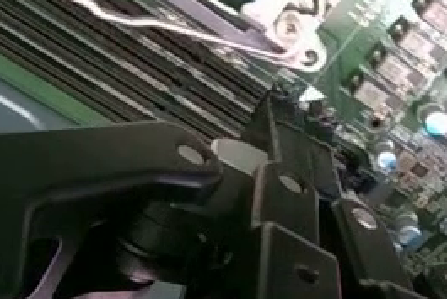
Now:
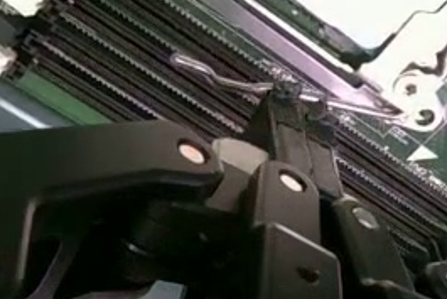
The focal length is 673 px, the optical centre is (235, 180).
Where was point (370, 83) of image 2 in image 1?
[254, 25]
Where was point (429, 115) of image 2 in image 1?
[313, 56]
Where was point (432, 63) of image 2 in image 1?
[308, 4]
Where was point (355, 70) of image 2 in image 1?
[238, 12]
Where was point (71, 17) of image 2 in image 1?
out of view
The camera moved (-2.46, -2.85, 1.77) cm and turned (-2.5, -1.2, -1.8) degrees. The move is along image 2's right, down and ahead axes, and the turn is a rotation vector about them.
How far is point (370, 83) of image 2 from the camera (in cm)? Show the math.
In image 1: (254, 25)
Lens distortion: small
Corrected for the turn = (254, 25) rotated by (2.5, 1.2, 1.8) degrees = (274, -5)
Shift in x = 274 - 370 = -96 px
Pixels from centre = 274 - 235 = 39 px
Depth = (focal length · move right - pixels from centre · move ahead) / shift = (673 · (-2.46) - 39 · 1.77) / (-96) = (-1655.58 - 69.03) / (-96) = -1724.61 / (-96) = 18.0 cm
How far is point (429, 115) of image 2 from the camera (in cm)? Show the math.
In image 1: (313, 56)
Lens distortion: small
Corrected for the turn = (313, 56) rotated by (2.5, 1.2, 1.8) degrees = (332, 28)
Shift in x = 332 - 429 = -97 px
Pixels from centre = 332 - 235 = 97 px
Depth = (focal length · move right - pixels from centre · move ahead) / shift = (673 · (-2.46) - 97 · 1.77) / (-97) = (-1655.58 - 171.69) / (-97) = -1827.27 / (-97) = 18.8 cm
